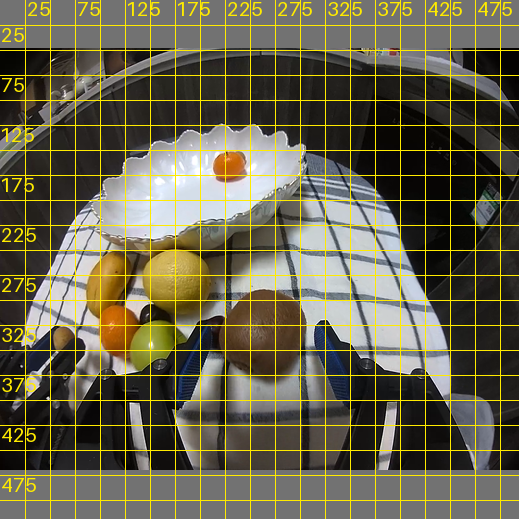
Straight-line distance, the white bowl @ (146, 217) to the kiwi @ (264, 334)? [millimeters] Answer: 233 millimeters
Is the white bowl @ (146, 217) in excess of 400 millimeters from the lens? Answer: no
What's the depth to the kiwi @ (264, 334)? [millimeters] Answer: Its depth is about 114 millimeters.
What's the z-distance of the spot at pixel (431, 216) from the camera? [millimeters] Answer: It's roughly 332 millimeters from the lens.
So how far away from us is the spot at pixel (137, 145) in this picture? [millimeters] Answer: 602 millimeters, roughly.
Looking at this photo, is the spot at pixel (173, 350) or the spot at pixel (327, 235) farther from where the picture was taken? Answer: The spot at pixel (327, 235) sits farther back.
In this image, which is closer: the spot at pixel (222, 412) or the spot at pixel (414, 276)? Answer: Going with the spot at pixel (222, 412).
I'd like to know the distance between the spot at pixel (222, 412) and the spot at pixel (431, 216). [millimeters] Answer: Looks like 528 millimeters.
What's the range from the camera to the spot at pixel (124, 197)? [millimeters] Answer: The camera is 229 millimeters from the spot at pixel (124, 197).
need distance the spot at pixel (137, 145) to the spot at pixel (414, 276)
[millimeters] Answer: ~991 millimeters
